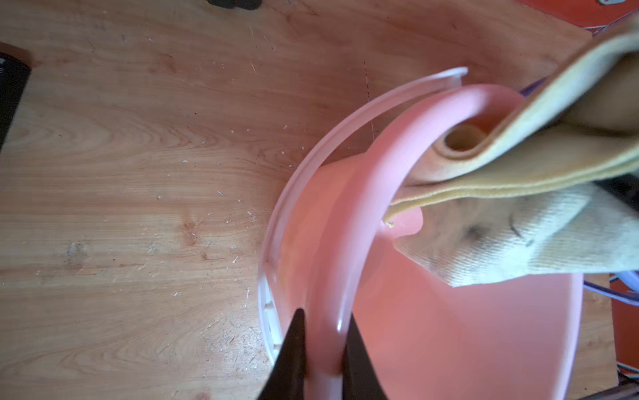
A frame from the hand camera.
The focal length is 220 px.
### Farther one, the pink bucket at (328, 225) or the spot at pixel (175, 320)?
1) the pink bucket at (328, 225)
2) the spot at pixel (175, 320)
2

### Which is closest to the camera between the spot at pixel (304, 381) and the spot at pixel (261, 349)?
1) the spot at pixel (261, 349)
2) the spot at pixel (304, 381)
2

### distance camera the spot at pixel (270, 107)
1) 28.5 centimeters
2) 14.7 centimeters
1

### Depth to the spot at pixel (116, 254), please.
1) 23.1 centimeters
2) 66.6 centimeters
3) 39.2 centimeters
1

### What's the distance to the spot at pixel (196, 24) from the camera position?
1) 65.6 centimeters
2) 26.6 centimeters
3) 41.8 centimeters
4) 102.9 centimeters
2

### From the camera, how far is the spot at pixel (145, 65)?
1) 24.8 centimeters
2) 51.0 centimeters
1

### Checking: how far is the pink bucket at (328, 225) from the spot at pixel (261, 349)?
1) 26.3 centimeters
2) 12.6 centimeters
1

